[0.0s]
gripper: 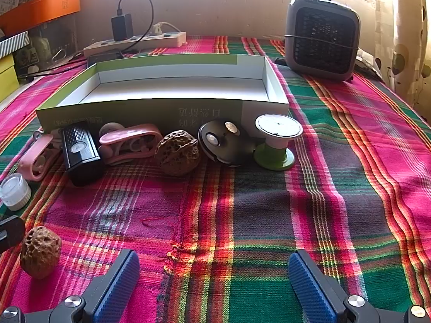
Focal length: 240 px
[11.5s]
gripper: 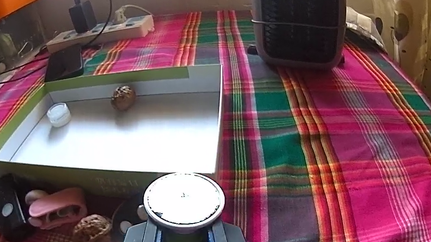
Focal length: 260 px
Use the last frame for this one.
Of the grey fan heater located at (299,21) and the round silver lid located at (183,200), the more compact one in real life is the round silver lid.
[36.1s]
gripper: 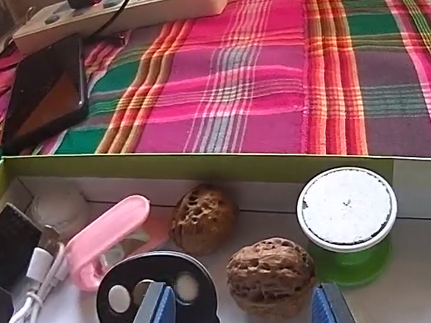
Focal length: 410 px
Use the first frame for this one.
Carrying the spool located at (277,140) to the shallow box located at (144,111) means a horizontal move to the left in the frame.
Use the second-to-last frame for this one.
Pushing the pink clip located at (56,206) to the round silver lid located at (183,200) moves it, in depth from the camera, closer
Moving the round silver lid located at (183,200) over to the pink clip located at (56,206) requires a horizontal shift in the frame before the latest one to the left.
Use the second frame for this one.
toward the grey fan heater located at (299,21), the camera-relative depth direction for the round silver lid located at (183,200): farther
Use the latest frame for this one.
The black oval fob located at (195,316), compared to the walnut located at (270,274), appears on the left side in the image.
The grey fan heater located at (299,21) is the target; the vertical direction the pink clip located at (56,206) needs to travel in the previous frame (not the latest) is up.
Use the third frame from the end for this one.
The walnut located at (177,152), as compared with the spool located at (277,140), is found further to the left in the image.
